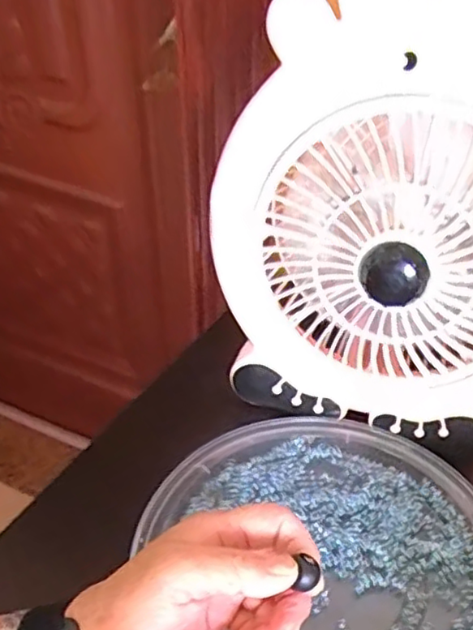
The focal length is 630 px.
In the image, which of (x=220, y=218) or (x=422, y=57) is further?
(x=220, y=218)

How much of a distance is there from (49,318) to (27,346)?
0.142m

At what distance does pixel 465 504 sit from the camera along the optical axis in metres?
0.407

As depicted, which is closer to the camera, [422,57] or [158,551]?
[158,551]

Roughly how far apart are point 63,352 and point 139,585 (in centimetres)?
110.7

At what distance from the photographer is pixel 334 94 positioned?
36.9 cm

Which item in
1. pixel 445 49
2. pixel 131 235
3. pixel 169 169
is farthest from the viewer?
pixel 131 235

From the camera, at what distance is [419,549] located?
1.260 ft

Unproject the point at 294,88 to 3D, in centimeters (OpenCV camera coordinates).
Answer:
(3.3, -11.9, 37.9)

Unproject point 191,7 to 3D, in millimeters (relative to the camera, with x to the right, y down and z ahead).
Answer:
(-31, -218, 525)

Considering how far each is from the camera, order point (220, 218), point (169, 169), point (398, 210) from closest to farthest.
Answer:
point (398, 210), point (220, 218), point (169, 169)

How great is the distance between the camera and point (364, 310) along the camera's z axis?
41.6 cm

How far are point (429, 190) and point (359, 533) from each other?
8.36 inches

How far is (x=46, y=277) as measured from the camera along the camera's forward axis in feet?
3.930

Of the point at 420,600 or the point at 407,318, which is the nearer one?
the point at 420,600

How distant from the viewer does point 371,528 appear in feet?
1.299

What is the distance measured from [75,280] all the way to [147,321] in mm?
150

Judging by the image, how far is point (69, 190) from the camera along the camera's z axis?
990 millimetres

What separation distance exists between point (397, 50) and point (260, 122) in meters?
0.084

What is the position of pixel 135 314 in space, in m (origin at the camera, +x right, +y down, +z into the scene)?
(-0.174, 0.005, 1.131)

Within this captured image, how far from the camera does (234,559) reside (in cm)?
26.8

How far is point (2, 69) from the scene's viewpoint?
938 millimetres

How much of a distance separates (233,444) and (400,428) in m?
0.123
